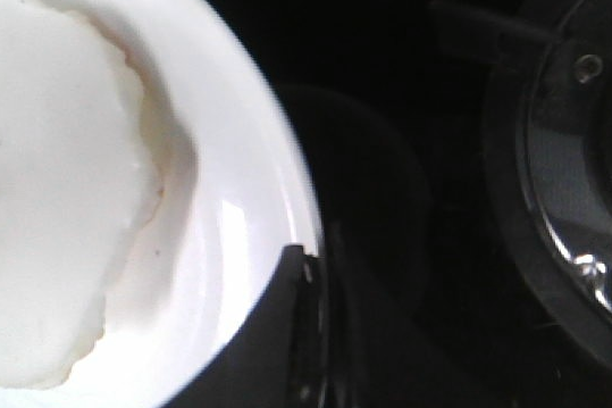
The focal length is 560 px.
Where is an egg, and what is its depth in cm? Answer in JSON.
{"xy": [57, 182], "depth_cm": 13.5}
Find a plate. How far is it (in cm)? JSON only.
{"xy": [239, 202], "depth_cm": 12.8}
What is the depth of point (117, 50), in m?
0.133
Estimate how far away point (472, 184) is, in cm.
20.8
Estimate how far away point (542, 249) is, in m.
0.191
